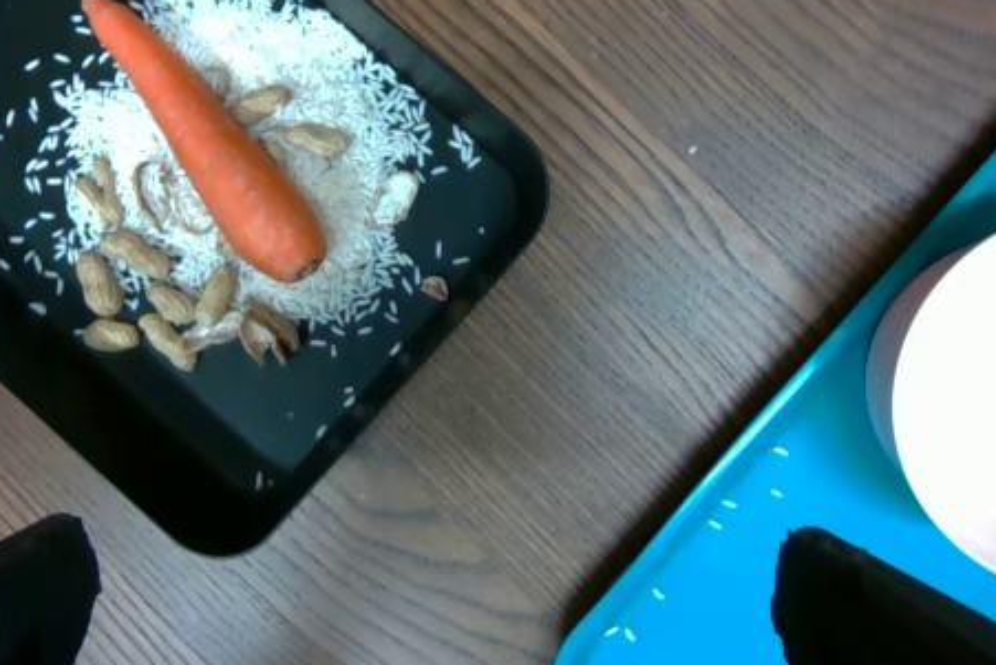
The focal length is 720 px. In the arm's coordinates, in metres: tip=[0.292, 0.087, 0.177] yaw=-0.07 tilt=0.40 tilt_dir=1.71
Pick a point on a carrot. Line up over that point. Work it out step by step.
Carrot: at (266, 219)
Where the gripper would land: (476, 360)
Error right in the image ≈ -0.070 m
Error up in the image ≈ 0.052 m
Image right, in the arm's axes = (cos(yaw), sin(yaw)) = (cos(-0.07), sin(-0.07)) = (0.998, -0.070)
Image up, in the arm's axes = (-sin(yaw), cos(yaw)) = (0.070, 0.998)
Move = error right × image right + error up × image up = -0.070 × (0.998, -0.070) + 0.052 × (0.070, 0.998) = (-0.066, 0.057) m
Goal = tip + move = (0.292, 0.087) + (-0.066, 0.057) = (0.226, 0.144) m
Length of the move = √((-0.066)² + 0.057²) = 0.087 m
Lined up before moving (within 0.02 m)? 0.087 ≥ 0.02, so no
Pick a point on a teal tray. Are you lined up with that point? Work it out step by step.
Teal tray: at (672, 639)
Where the gripper would land: (476, 360)
Error right in the image ≈ 0.078 m
Error up in the image ≈ -0.107 m
Image right, in the arm's axes = (cos(yaw), sin(yaw)) = (cos(-0.07), sin(-0.07)) = (0.998, -0.070)
Image up, in the arm's axes = (-sin(yaw), cos(yaw)) = (0.070, 0.998)
Move = error right × image right + error up × image up = 0.078 × (0.998, -0.070) + (-0.107) × (0.070, 0.998) = (0.070, -0.112) m
Goal = tip + move = (0.292, 0.087) + (0.070, -0.112) = (0.362, -0.025) m
Length of the move = √(0.070² + (-0.112)²) = 0.132 m
Lined up (within 0.02 m)? 0.132 ≥ 0.02, so no
